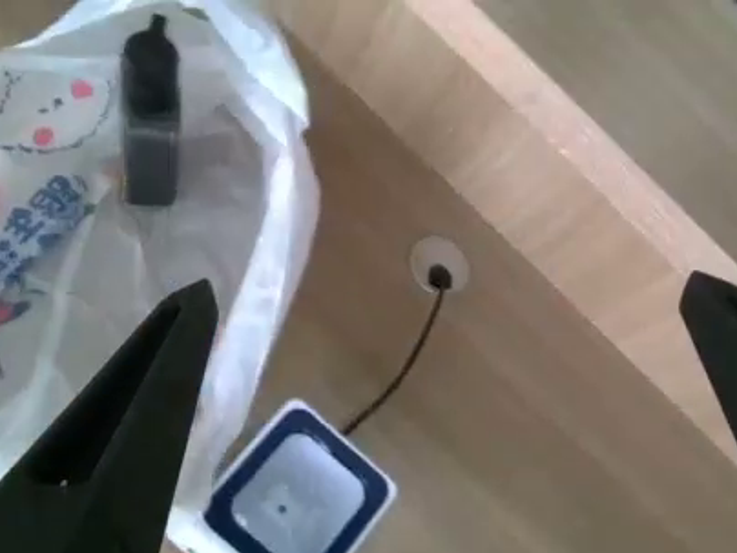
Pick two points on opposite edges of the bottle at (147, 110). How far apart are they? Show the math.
Actual span ≈ 3.2 cm
Edges: (124, 111), (179, 109)
Span in the image = √((179 − 124)² + (111 − 109)²) = 55 px
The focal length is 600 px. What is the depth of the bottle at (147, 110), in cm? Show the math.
Depth = focal length × actual span ÷ span in the image = 600 × 3.2 ÷ 55 = 34.9 cm
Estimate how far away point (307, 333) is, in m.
0.47
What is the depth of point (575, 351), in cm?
56.7
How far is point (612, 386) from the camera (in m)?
0.57
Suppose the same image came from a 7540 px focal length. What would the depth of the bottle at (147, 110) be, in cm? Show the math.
Depth = focal length × actual span ÷ span in the image = 7540 × 3.2 ÷ 55 = 438.7 cm
